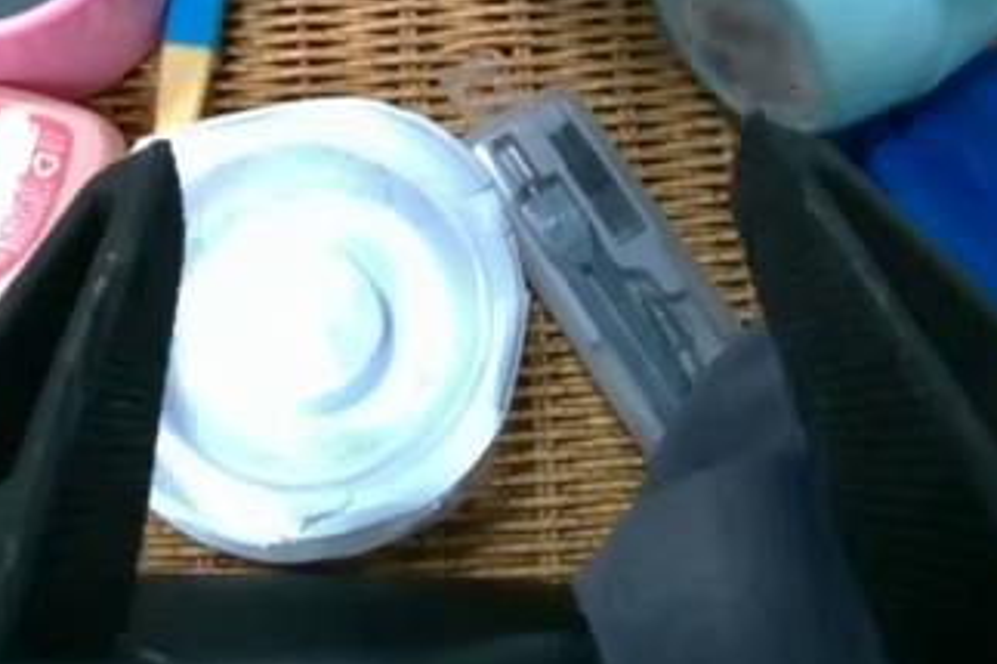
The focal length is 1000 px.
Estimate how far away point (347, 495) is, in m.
0.214
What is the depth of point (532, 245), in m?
0.242
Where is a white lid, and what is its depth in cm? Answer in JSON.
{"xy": [350, 310], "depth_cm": 22.2}
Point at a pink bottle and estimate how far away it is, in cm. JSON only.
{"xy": [1, 149], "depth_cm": 23.4}
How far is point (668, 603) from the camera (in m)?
0.180
